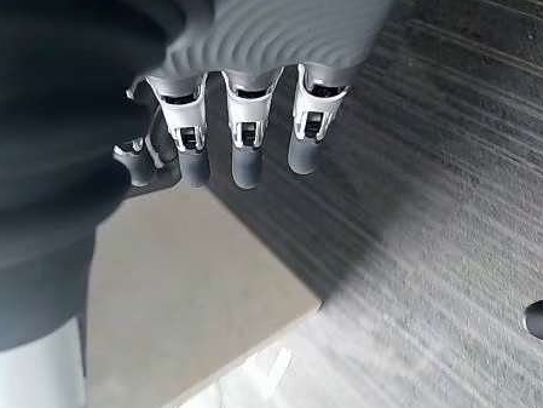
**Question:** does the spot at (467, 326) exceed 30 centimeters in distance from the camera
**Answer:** Yes.

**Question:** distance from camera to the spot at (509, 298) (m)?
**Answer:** I'd say 0.674 meters.

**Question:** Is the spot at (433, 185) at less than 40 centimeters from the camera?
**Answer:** No.

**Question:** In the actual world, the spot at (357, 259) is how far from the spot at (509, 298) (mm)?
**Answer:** Approximately 294 millimeters.

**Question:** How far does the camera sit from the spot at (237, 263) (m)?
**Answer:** Somewhere near 0.952 meters.

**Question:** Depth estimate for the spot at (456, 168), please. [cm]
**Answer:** The spot at (456, 168) sits about 68.3 centimeters away.

